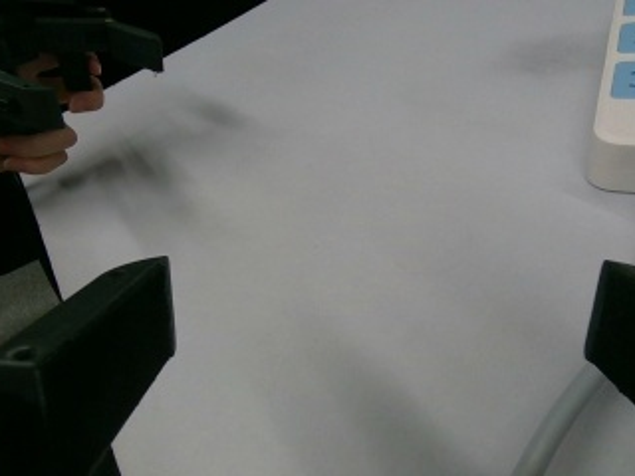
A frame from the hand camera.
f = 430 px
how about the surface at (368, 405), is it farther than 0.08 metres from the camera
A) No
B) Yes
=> B
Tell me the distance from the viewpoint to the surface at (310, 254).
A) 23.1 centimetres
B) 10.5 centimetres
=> A
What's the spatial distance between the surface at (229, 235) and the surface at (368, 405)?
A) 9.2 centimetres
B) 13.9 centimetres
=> B
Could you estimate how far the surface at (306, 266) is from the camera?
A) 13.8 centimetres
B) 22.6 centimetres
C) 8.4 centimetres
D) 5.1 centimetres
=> B
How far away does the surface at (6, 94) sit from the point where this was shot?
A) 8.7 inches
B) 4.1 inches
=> A
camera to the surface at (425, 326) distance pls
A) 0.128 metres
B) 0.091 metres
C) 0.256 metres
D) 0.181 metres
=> D
